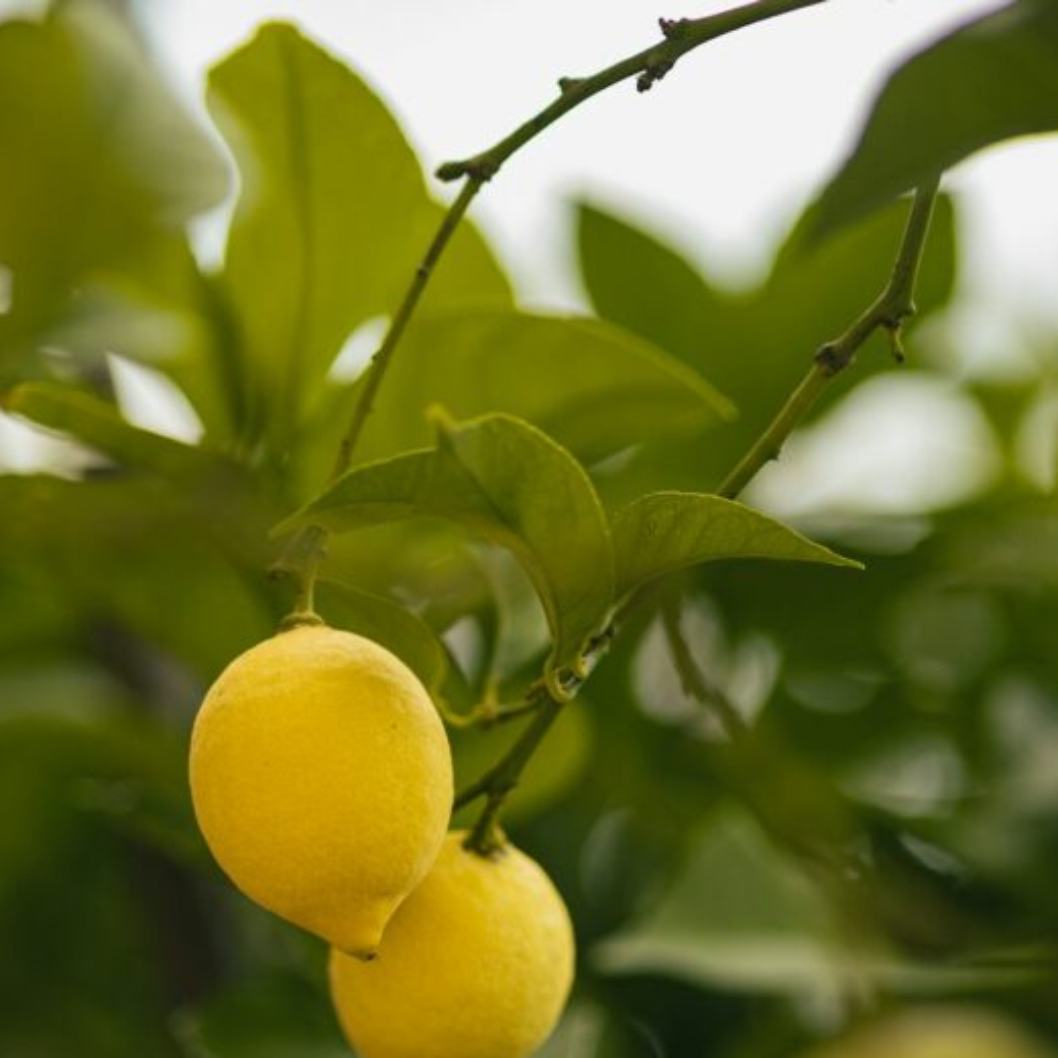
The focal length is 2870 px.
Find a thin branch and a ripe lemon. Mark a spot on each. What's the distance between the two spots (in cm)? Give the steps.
Thin branch: pixel (729, 487), depth ≈ 61.6 cm
Ripe lemon: pixel (324, 782), depth ≈ 58.3 cm
Offset across the image ≈ 10.5 cm
Depth offset = 61.6 - 58.3 = 3.3 cm
Straight-line distance = √(offset across the image² + depth offset²) = √(10.5² + 3.3²) = 11.0 cm
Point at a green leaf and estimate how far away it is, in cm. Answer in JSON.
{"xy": [7, 511], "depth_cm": 71.7}
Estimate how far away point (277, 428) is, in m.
0.796
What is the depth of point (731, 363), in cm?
97.8
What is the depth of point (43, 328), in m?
0.818
